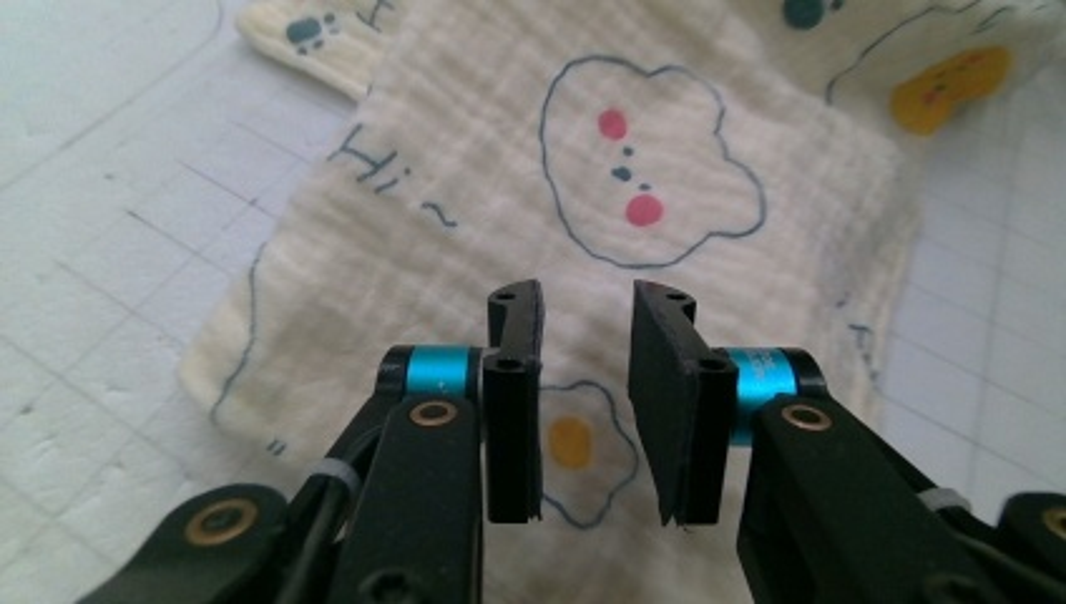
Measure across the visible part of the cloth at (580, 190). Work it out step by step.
Actual size ≈ 15.1 cm
Edges: (375, 72), (880, 363)
Size in pixels = √((880 - 375)² + (363 - 72)²) = 583 px
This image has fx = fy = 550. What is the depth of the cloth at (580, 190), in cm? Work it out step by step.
Depth = focal length × actual size / size in pixels = 550 × 15.1 / 583 = 14.2 cm
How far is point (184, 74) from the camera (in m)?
0.170
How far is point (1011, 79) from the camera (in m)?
0.196
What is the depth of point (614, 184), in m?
0.149
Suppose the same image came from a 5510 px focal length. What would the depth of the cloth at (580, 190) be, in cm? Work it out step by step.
Depth = focal length × actual size / size in pixels = 5510 × 15.1 / 583 = 142.7 cm
